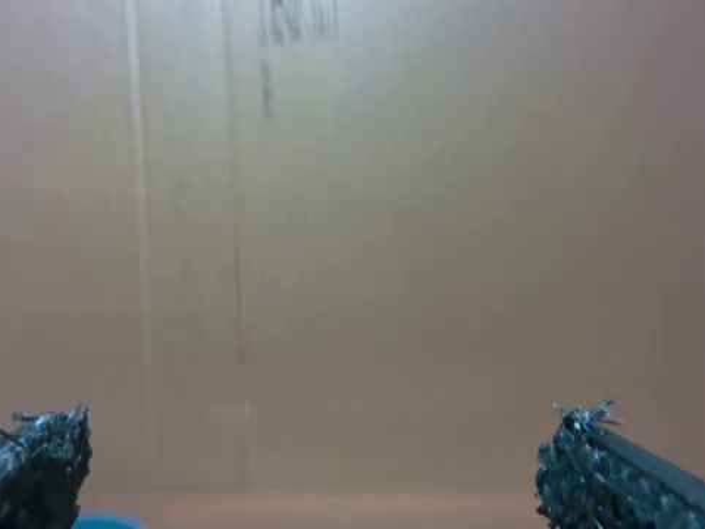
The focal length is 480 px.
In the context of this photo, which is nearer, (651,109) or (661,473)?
(661,473)

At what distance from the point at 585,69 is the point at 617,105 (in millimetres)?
59

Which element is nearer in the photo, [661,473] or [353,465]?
[661,473]

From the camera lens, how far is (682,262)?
61.0 cm

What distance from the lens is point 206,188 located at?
2.094 ft

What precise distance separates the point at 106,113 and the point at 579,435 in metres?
0.714

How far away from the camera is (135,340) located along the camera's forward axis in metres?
0.653

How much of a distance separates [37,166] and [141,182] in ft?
0.524

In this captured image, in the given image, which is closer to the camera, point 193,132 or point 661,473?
point 661,473

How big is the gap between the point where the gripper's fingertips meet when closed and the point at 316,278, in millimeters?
543

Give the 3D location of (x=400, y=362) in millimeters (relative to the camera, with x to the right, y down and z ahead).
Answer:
(62, 129, 634)

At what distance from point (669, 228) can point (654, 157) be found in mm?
89

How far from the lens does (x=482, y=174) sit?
2.029 ft

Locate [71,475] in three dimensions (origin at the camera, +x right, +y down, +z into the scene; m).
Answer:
(-0.053, 0.039, 0.085)

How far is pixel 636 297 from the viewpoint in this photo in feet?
2.015

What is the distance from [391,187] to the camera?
2.052ft

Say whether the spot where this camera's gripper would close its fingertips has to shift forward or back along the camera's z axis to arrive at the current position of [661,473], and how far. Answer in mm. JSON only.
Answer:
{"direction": "back", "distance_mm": 23}

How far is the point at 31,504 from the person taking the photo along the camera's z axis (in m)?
0.076

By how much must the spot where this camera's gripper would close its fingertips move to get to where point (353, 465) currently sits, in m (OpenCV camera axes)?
(0.006, 0.236, 0.548)

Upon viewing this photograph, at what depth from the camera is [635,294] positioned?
24.18 inches

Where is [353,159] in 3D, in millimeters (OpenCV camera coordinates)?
(0, -138, 626)

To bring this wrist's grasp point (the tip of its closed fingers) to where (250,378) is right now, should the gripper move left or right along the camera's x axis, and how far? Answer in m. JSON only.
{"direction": "left", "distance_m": 0.135}

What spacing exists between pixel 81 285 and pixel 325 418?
15.40 inches

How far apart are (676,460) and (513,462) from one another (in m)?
0.198

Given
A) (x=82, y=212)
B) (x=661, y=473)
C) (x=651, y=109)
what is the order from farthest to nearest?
(x=82, y=212) > (x=651, y=109) > (x=661, y=473)

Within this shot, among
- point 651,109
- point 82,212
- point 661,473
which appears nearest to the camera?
point 661,473

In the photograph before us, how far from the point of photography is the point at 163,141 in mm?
638
